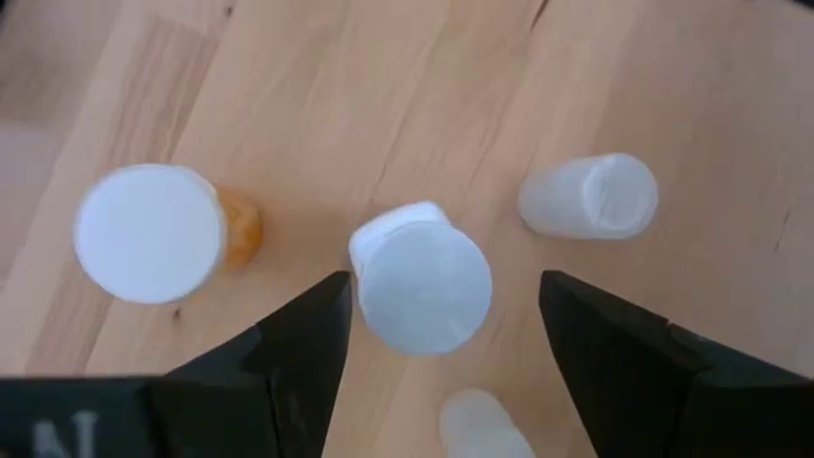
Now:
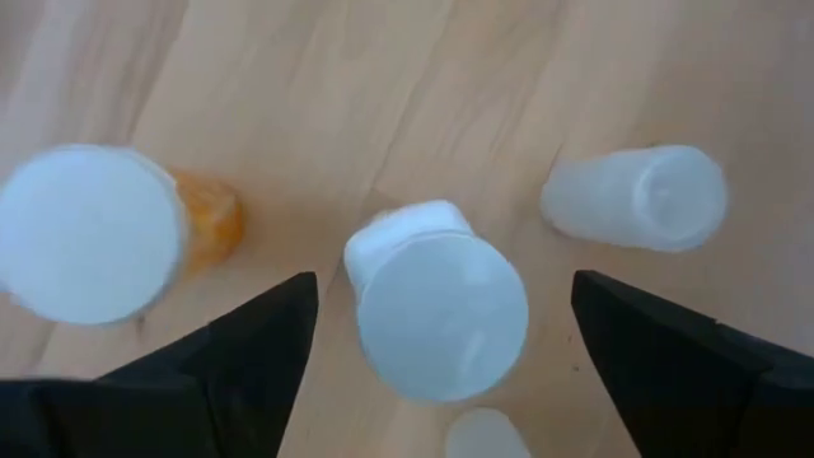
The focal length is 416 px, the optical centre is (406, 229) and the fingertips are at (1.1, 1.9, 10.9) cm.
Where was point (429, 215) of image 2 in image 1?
[416, 213]
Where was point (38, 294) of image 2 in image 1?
[114, 280]
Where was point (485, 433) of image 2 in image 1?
[477, 410]
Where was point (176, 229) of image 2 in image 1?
[218, 229]
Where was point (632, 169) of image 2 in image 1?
[582, 173]
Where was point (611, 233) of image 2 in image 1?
[568, 227]
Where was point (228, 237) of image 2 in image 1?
[253, 240]
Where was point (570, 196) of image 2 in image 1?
[536, 197]
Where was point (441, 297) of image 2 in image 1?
[423, 273]
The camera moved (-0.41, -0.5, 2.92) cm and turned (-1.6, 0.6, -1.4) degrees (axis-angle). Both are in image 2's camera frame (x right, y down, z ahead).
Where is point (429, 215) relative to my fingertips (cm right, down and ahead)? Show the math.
Same point in image 1: (416, 213)
Lens distortion: small
With the camera's turn undone = (416, 213) rotated by (1.6, -0.6, 1.4) degrees = (412, 202)
Disparity in x = 412 − 429 = -17 px
Pixels from centre = 412 − 406 = 6 px
Depth = (focal length × move right − pixels from centre × move ahead) / disparity = (416 × (-0.41) − 6 × 2.92) / (-17) = (-170.56 − 17.52) / (-17) = -188.08 / (-17) = 11.1 cm
Right of the camera = (x − centre x) × depth / focal length = (429 − 406) × 11.1 / 416 = 0.6 cm
Down from the camera = (y − centre y) × depth / focal length = (215 − 229) × 11.1 / 416 = -0.4 cm
From the fingertips = (right, down, depth) − fingertips = (0.6, -0.4, 11.1) − (1.1, 1.9, 10.9) = (-0.5, -2.3, 0.2) cm
If I closed now, would that point be between the fingertips? no
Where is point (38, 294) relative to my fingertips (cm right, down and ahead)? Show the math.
Same point in image 1: (114, 280)
Lens distortion: small
With the camera's turn undone = (114, 280) rotated by (1.6, -0.6, 1.4) degrees = (107, 261)
Disparity in x = 107 − 38 = 69 px
Pixels from centre = 107 − 406 = -299 px
Depth = (focal length × move right − pixels from centre × move ahead) / disparity = (416 × (-0.41) − (-299) × 2.92) / 69 = (-170.56 − (-873.08)) / 69 = 702.52 / 69 = 10.2 cm
Right of the camera = (x − centre x) × depth / focal length = (38 − 406) × 10.2 / 416 = -9.0 cm
Down from the camera = (y − centre y) × depth / focal length = (294 − 229) × 10.2 / 416 = 1.6 cm
From the fingertips = (right, down, depth) − fingertips = (-9.0, 1.6, 10.2) − (1.1, 1.9, 10.9) = (-10.1, -0.3, -0.7) cm
If I closed now, would that point be between the fingertips? no
